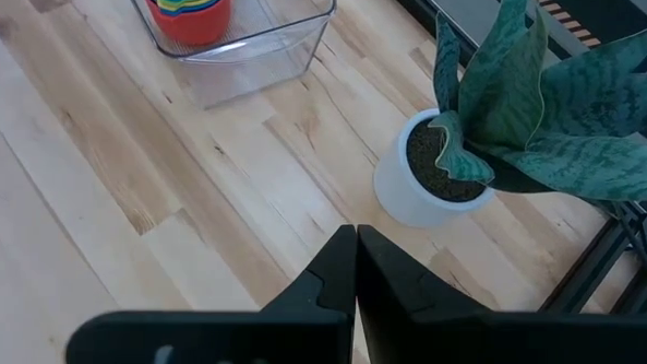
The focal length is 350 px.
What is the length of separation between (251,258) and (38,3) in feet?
1.165

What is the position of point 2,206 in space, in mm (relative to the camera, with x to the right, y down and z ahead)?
(-277, 21, 302)

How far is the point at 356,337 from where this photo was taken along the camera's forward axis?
1.037 feet

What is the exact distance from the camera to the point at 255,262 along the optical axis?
0.323 metres

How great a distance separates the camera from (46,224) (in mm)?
303

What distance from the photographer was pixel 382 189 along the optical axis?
13.67 inches

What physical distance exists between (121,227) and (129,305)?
0.068 meters

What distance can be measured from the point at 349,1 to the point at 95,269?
1.343ft

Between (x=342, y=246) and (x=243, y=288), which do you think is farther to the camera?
(x=243, y=288)

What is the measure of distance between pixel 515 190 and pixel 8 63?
46.6 centimetres

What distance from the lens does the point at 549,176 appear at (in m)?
0.197

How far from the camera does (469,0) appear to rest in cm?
46.6

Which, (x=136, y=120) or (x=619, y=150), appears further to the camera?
(x=136, y=120)

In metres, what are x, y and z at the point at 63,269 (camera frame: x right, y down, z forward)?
(-0.218, 0.073, 0.294)

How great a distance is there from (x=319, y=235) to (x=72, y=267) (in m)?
0.214

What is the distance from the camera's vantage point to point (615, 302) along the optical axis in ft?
1.207

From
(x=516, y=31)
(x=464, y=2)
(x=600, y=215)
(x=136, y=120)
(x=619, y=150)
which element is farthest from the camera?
(x=464, y=2)

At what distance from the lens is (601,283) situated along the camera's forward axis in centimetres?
37.2

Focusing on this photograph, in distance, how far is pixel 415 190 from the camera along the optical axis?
11.49 inches

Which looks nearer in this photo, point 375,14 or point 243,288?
point 243,288

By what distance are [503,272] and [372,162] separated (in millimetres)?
176

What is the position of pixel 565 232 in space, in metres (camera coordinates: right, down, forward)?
(0.269, 0.056, 0.387)

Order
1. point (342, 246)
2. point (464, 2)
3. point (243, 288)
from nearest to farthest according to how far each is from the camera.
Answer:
point (342, 246)
point (243, 288)
point (464, 2)
